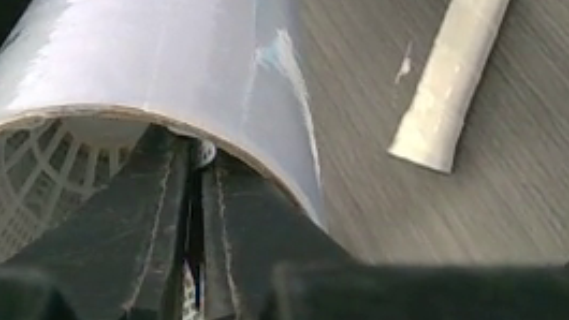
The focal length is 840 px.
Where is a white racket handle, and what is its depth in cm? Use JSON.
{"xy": [430, 127], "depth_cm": 39.5}
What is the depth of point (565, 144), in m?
0.37
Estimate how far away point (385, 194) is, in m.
0.43
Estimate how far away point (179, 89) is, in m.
0.14
